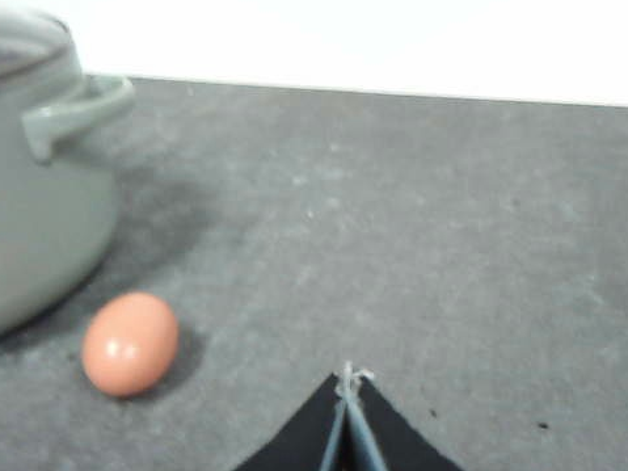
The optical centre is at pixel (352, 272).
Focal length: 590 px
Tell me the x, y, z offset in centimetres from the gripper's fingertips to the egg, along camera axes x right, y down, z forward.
[-10.5, 0.8, 14.7]
